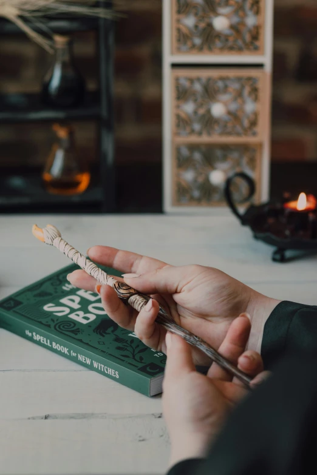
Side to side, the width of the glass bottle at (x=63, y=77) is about 0.07 meters.
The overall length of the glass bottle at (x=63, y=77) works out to 0.13 meters.
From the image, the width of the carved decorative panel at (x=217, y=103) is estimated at 0.16 meters.
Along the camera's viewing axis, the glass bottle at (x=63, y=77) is 1.50 meters out.
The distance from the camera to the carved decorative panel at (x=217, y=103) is 1.48 meters.
